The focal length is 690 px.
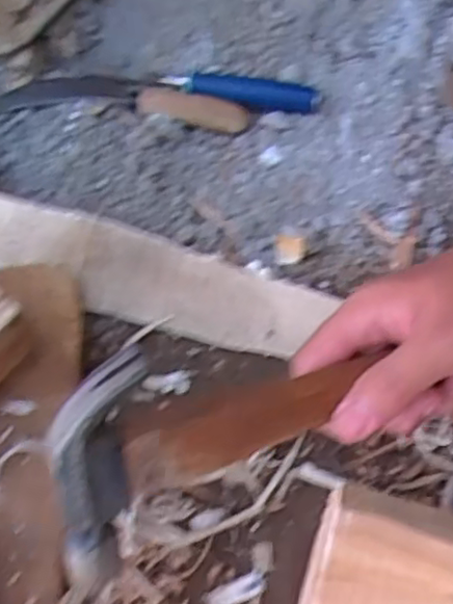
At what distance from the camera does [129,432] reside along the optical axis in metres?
0.283

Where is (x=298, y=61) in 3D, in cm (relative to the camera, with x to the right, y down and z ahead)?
(6.3, -20.8, 59.6)

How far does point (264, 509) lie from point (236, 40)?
39.1cm

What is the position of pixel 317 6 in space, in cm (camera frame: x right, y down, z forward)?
(8.0, -26.0, 60.5)

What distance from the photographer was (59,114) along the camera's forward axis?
0.574m

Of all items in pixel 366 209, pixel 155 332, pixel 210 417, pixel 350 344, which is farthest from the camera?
pixel 366 209

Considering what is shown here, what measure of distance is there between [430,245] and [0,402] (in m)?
0.340

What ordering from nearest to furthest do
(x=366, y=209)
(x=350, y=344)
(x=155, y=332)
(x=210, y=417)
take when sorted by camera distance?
(x=210, y=417)
(x=350, y=344)
(x=155, y=332)
(x=366, y=209)

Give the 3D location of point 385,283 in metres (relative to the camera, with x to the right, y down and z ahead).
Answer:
(0.075, -0.009, 0.324)

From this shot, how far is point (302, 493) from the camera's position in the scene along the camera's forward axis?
465mm

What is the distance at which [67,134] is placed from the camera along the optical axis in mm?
564

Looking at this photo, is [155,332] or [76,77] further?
[76,77]

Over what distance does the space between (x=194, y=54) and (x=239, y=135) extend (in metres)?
0.086

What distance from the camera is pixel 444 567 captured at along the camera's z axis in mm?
323

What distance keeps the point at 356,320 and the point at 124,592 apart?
21.7 cm

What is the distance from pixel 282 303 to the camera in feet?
1.639

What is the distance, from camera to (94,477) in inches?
10.59

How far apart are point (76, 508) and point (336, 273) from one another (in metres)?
0.322

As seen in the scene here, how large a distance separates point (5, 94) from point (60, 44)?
0.064 m

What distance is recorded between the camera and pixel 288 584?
44.6 cm

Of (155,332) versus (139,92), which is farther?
(139,92)

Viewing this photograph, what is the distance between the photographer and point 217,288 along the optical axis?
19.95 inches
